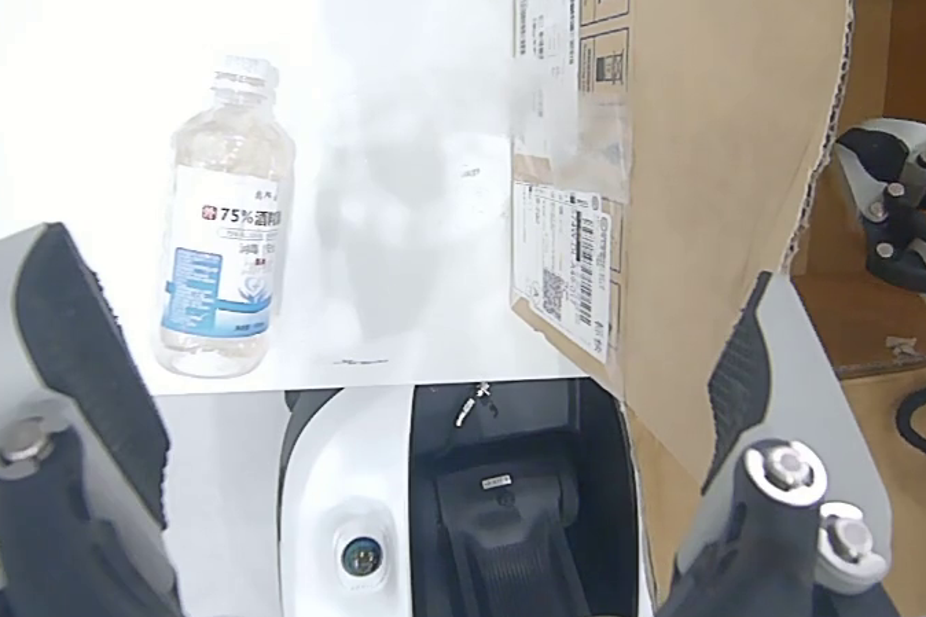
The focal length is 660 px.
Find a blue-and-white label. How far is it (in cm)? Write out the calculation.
Position in the image: (226, 224)
Endpoints: (213, 337), (231, 174)
Size in the image = √((231 − 213)² + (337 − 174)²) = 164 px
True size ≈ 8.9 cm
Distance from the camera = focal length × true size / size in the image = 660 × 8.9 / 164 = 35.8 cm
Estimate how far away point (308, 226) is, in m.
0.424
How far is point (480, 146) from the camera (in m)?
0.437
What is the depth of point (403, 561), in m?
0.776
